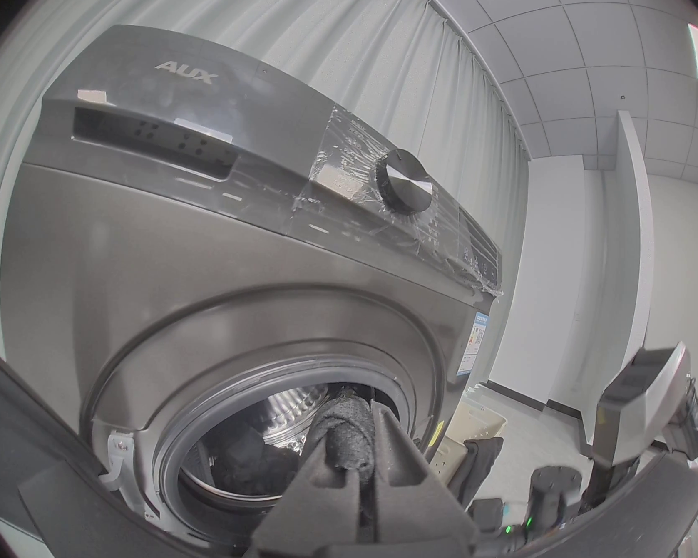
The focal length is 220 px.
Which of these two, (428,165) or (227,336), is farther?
(428,165)

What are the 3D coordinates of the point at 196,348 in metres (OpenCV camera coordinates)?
(-0.105, 0.046, 0.127)

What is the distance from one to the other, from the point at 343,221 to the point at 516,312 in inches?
100.04

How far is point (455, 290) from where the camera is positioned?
10.07 inches

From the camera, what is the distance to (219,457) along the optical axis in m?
0.31

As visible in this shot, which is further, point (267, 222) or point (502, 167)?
point (502, 167)

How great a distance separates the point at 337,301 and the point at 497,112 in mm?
2451

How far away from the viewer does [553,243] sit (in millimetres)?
1726

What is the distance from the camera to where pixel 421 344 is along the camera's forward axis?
0.805ft

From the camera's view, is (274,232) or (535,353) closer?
(274,232)

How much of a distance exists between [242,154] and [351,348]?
177 millimetres

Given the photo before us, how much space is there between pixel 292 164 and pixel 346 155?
0.04 metres

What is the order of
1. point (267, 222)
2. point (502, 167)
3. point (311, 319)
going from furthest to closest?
point (502, 167) > point (311, 319) > point (267, 222)

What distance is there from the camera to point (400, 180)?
16.3 cm

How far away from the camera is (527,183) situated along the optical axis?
2037mm

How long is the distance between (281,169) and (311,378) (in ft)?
0.52

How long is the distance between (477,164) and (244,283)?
5.457 ft

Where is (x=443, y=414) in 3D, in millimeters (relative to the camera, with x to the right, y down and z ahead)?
(162, 234, 313)

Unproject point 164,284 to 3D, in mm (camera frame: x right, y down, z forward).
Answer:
(-107, 2, 104)

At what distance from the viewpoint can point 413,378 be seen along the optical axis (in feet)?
0.84

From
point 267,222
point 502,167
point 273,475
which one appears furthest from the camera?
point 502,167

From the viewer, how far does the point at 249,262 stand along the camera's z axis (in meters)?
0.13

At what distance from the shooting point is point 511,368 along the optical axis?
71.33 inches
